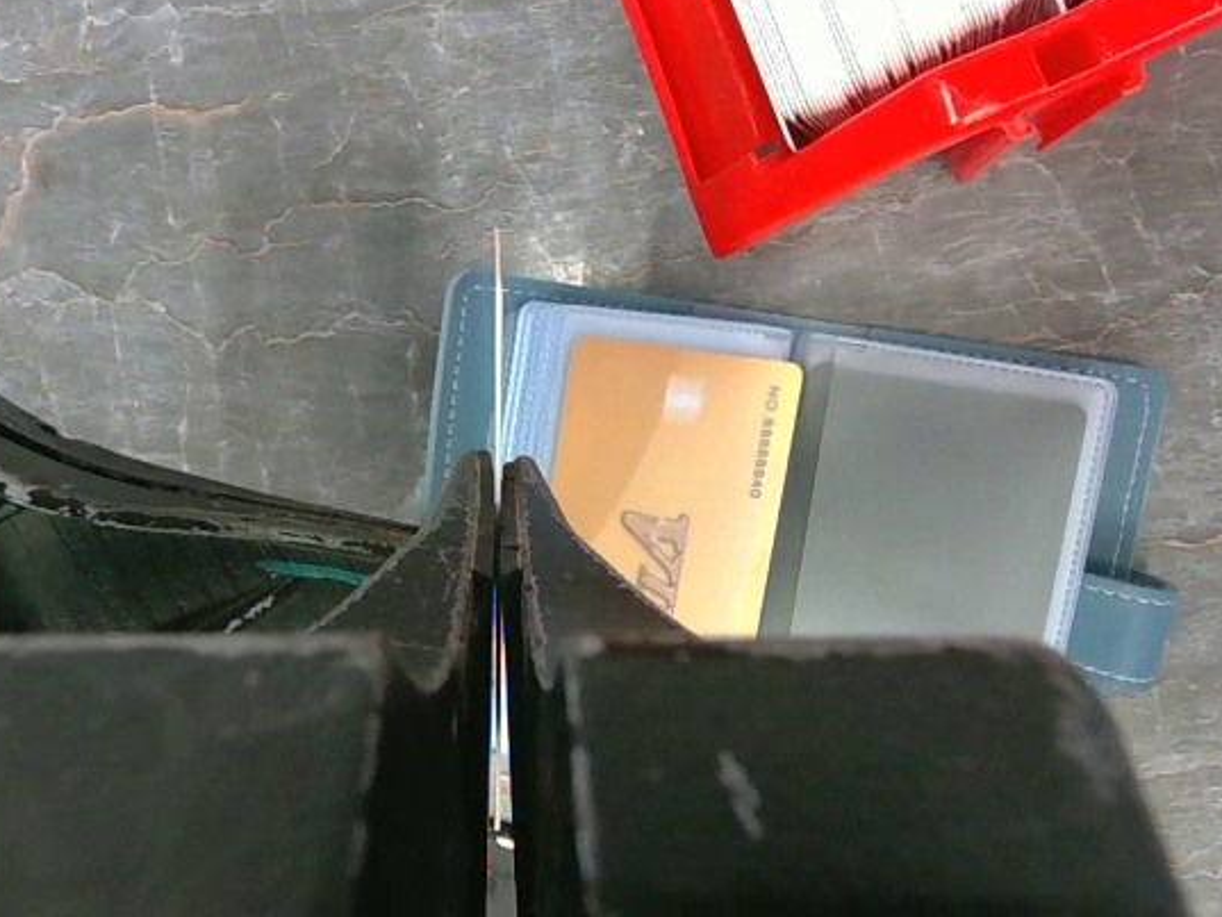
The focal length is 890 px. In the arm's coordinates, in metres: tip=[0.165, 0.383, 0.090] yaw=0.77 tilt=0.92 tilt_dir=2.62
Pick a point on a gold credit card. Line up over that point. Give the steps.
Gold credit card: pixel (674, 433)
Spot straight below the gripper: (555, 459)
Gap right in the image ≈ 0.023 m
Gap up in the image ≈ 0.005 m
Image right, in the arm's axes = (cos(yaw), sin(yaw)) = (cos(0.77), sin(0.77)) = (0.718, 0.696)
Image up, in the arm's axes = (-sin(yaw), cos(yaw)) = (-0.696, 0.718)
Move = gap right * image right + gap up * image up = 0.023 * (0.718, 0.696) + 0.005 * (-0.696, 0.718) = (0.013, 0.020) m
Target = tip + move = (0.165, 0.383) + (0.013, 0.020) = (0.178, 0.403) m
Distance to move = sqrt(0.013^2 + 0.020^2) = 0.024 m
Lined up already (within 0.02 m)? 0.024 >= 0.02, so no
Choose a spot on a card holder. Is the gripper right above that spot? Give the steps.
Card holder: pixel (1123, 608)
Spot straight below the gripper: (555, 459)
Gap right in the image ≈ 0.109 m
Gap up in the image ≈ -0.032 m
Image right, in the arm's axes = (cos(yaw), sin(yaw)) = (cos(0.77), sin(0.77)) = (0.718, 0.696)
Image up, in the arm's axes = (-sin(yaw), cos(yaw)) = (-0.696, 0.718)
Move = gap right * image right + gap up * image up = 0.109 * (0.718, 0.696) + (-0.032) * (-0.696, 0.718) = (0.101, 0.053) m
Target = tip + move = (0.165, 0.383) + (0.101, 0.053) = (0.266, 0.436) m
Distance to move = sqrt(0.101^2 + 0.053^2) = 0.114 m
Lined up (within 0.02 m)? 0.114 >= 0.02, so no
